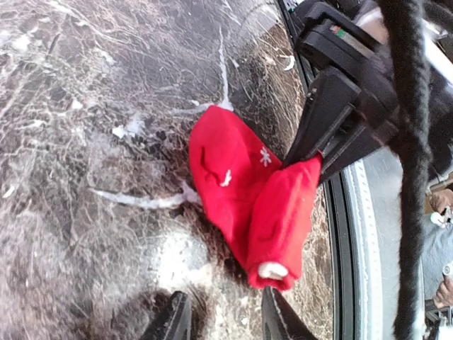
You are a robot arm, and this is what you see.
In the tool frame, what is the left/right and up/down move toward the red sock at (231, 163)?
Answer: right 4 millimetres, up 36 millimetres
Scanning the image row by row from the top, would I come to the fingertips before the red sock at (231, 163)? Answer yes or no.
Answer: no
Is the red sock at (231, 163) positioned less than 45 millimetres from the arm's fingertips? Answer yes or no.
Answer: no
